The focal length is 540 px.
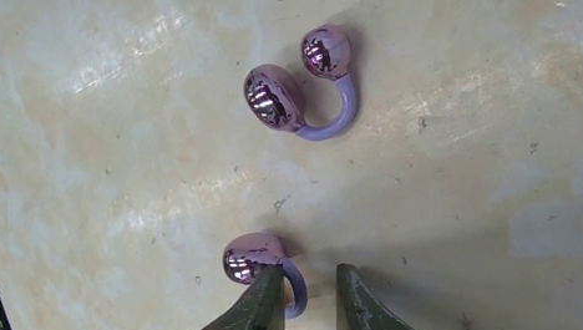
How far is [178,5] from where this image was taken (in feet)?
0.55

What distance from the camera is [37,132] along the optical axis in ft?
0.72

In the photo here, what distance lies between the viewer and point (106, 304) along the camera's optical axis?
0.21 meters

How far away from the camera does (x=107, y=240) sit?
20.7cm

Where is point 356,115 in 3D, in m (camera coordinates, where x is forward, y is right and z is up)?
(0.140, 0.017, 0.013)

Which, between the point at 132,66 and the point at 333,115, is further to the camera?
the point at 132,66

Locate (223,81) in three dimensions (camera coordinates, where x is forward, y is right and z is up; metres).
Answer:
(0.163, -0.020, 0.024)

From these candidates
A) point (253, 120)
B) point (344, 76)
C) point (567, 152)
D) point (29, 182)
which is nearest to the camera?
point (567, 152)

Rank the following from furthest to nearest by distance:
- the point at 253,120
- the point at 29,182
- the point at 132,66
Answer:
the point at 29,182
the point at 132,66
the point at 253,120

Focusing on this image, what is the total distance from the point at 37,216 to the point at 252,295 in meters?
0.15

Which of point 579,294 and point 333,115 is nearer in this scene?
point 579,294

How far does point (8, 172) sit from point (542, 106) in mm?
214

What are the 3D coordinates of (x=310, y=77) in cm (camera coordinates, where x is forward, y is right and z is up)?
(14.6, 0.5, 2.3)

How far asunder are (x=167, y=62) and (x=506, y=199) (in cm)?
11.0

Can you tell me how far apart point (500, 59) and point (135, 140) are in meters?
0.12

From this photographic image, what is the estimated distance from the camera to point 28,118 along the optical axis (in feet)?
0.73

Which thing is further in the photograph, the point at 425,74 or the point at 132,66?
the point at 132,66

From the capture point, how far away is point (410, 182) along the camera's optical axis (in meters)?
0.14

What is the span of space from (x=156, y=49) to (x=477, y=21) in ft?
0.33

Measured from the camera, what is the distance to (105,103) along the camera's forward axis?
19.4 cm

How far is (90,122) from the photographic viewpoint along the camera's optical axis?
0.20 meters

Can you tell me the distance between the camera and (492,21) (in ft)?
0.39

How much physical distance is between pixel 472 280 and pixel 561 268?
0.02m
